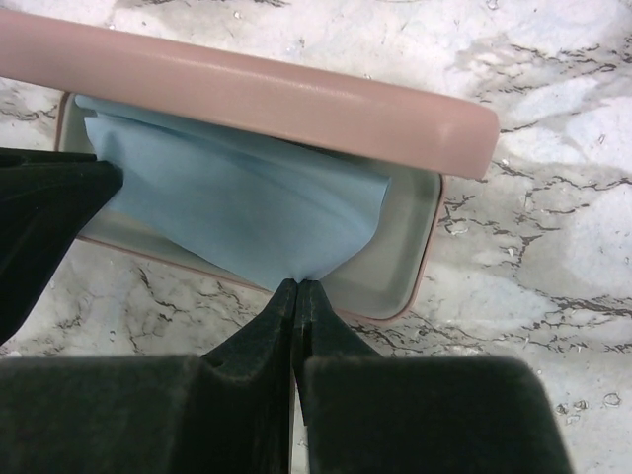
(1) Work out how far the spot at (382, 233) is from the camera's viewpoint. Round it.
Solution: Somewhere near 16 cm.
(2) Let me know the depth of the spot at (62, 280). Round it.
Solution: Approximately 19 cm.
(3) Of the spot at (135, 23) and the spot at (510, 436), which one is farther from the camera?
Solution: Farther: the spot at (135, 23)
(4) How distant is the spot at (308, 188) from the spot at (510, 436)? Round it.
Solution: It comes to 12 cm.
